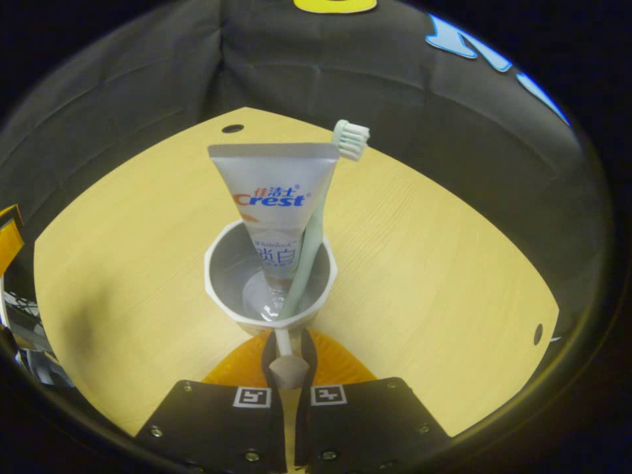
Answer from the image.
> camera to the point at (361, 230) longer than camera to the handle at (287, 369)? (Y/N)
Y
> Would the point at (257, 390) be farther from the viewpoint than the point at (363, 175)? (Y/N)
N
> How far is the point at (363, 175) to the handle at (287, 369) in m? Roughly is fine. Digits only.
0.40
